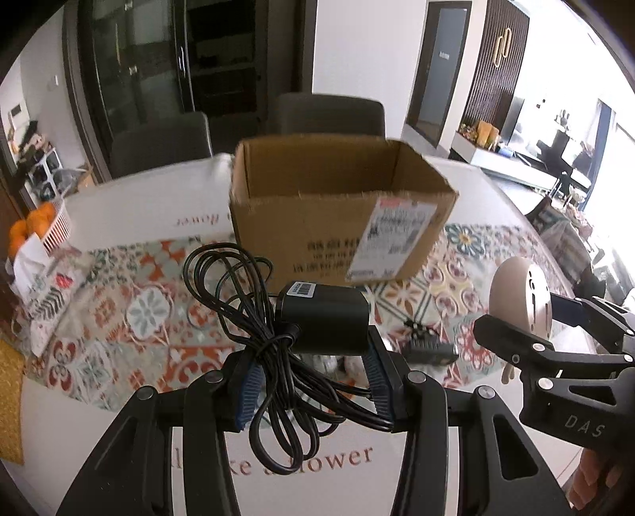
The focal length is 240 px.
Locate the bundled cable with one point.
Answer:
(253, 317)

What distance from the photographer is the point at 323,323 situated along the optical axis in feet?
0.340

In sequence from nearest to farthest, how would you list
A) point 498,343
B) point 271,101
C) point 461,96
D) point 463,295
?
point 498,343
point 463,295
point 271,101
point 461,96

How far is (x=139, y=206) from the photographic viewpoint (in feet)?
1.434

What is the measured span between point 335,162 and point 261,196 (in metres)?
0.122

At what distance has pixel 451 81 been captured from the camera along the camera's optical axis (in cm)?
224.4

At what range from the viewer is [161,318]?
0.288 metres

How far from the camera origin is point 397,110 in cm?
123.5

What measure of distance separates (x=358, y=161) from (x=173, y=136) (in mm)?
563

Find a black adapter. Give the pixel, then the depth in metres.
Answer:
(323, 321), 0.104 metres

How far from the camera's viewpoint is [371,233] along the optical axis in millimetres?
250

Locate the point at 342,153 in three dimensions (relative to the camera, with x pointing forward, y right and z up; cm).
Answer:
(32.0, 3.9, 16.7)

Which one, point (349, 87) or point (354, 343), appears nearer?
point (354, 343)

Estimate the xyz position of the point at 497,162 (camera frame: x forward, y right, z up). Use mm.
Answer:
(1935, 2009, 1188)

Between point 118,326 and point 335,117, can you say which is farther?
point 335,117

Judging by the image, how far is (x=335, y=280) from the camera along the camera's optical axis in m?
0.310

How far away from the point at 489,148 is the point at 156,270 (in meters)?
2.908

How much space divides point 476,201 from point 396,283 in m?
0.398

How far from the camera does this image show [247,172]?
1.041ft
